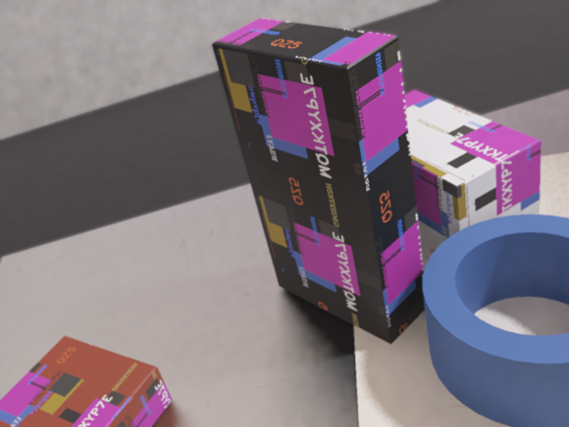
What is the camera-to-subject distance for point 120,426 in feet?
1.11

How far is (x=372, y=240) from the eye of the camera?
330 millimetres

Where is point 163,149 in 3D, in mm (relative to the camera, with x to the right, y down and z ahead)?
(-450, -236, 2414)

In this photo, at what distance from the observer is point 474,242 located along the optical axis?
0.36 metres

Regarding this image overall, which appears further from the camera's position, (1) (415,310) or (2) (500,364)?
(1) (415,310)

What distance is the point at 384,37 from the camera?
29.4cm

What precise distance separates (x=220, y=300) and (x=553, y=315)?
0.677 feet

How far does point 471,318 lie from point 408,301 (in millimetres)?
62

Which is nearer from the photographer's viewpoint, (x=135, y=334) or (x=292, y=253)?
(x=292, y=253)

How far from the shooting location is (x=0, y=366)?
42.8cm

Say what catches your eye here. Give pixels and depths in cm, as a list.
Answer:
- box (330, 165): 32.1 cm

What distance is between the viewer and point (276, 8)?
2886 mm

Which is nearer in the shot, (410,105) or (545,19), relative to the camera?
(410,105)

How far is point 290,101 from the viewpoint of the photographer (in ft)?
1.04

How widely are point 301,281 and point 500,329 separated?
5.41 inches

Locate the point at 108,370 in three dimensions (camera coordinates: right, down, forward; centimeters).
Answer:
(-9.8, 8.7, 36.2)

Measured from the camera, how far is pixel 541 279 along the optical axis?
37.0cm

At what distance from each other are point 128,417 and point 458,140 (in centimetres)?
24.8
